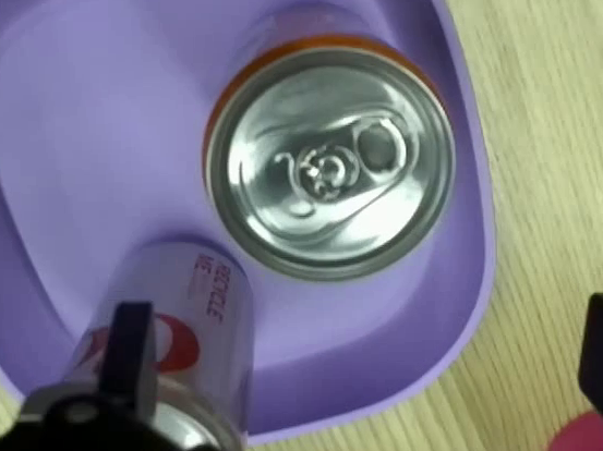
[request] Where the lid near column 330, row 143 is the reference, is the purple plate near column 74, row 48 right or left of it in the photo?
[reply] left
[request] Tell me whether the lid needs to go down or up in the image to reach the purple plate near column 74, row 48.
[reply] up
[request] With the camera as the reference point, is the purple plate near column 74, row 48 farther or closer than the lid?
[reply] farther
